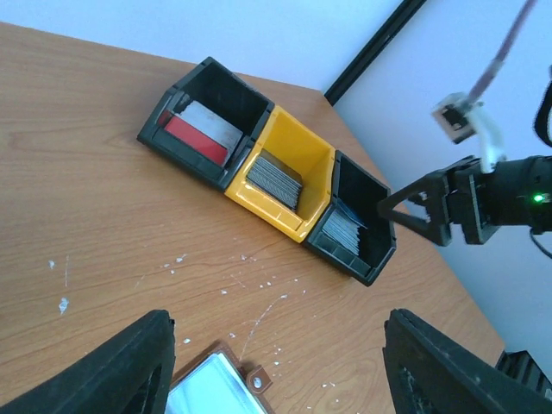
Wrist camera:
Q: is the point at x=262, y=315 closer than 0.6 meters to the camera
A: yes
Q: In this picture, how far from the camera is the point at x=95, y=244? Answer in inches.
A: about 12.5 inches
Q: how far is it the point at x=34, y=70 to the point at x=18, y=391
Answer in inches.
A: about 13.9 inches
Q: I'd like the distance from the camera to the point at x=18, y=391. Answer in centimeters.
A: about 22.7 centimeters
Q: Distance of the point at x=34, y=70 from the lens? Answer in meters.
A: about 0.397 meters
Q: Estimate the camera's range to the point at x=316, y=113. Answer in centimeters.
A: about 78.5 centimeters
